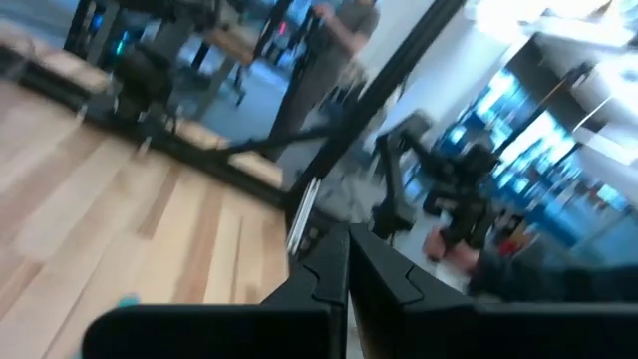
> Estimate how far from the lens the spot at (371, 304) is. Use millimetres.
76mm, roughly.
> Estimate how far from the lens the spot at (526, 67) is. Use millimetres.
3752mm, roughly.
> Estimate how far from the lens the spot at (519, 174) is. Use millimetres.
4180mm, roughly.
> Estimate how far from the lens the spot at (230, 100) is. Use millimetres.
3379mm, roughly.
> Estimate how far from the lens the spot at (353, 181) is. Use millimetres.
2899mm, roughly.
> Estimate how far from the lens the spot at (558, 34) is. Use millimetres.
2983mm, roughly.
